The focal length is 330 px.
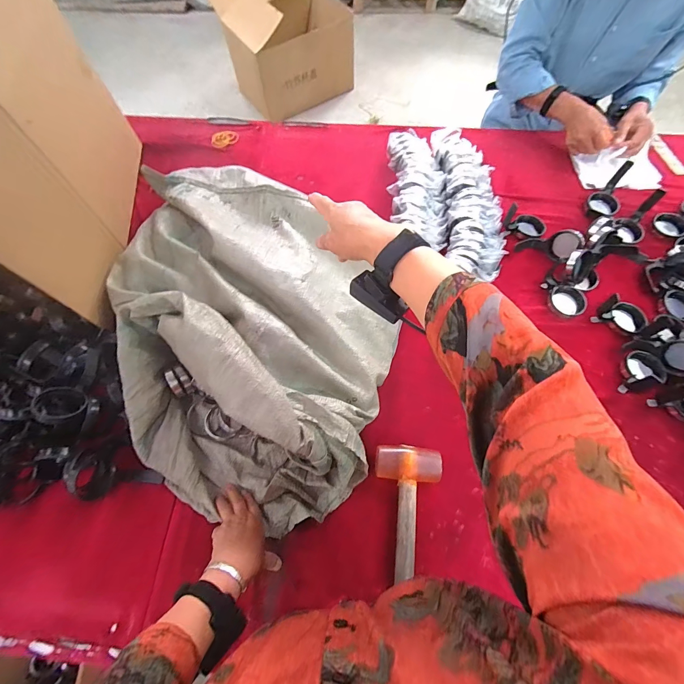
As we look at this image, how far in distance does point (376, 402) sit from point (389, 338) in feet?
0.45

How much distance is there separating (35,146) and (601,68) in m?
1.39

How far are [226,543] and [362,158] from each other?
3.183 feet

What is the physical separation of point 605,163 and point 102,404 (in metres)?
1.32

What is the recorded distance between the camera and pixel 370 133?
96.8 centimetres

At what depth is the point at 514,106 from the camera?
992mm

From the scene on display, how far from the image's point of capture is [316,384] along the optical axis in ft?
1.89

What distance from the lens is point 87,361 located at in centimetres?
60.9

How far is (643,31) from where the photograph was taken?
0.87 m

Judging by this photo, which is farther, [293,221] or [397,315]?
[293,221]

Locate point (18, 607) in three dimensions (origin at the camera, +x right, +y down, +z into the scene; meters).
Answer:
(-0.529, 0.434, 0.540)

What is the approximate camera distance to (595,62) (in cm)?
93.8

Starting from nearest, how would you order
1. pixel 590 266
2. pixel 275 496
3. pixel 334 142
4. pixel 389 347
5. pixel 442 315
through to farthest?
pixel 442 315, pixel 275 496, pixel 389 347, pixel 590 266, pixel 334 142

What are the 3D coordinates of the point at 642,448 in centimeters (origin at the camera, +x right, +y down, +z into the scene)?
(53.0, 18.8, 58.3)

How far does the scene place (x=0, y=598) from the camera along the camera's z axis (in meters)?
0.55

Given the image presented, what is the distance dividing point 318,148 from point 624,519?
106.9cm

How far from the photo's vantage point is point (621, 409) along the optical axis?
641 mm

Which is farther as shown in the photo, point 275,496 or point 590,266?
point 590,266

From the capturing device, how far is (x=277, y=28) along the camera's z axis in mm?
1816

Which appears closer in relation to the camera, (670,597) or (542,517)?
(670,597)

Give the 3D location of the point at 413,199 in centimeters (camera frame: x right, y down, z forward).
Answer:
(16.9, -34.1, 78.7)

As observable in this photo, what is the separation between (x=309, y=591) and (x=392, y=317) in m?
0.47

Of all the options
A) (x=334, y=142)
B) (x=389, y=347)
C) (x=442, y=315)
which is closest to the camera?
(x=442, y=315)
